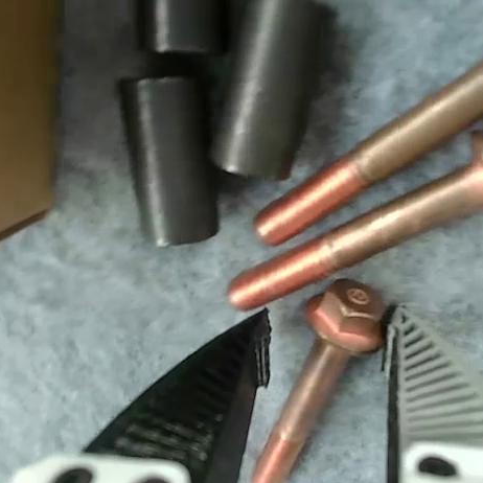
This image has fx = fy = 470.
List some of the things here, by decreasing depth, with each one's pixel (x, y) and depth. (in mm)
black metal cylinder: [165, 119], 94 mm
black metal cylinder: [259, 130], 93 mm
black metal cylinder: [174, 26], 87 mm

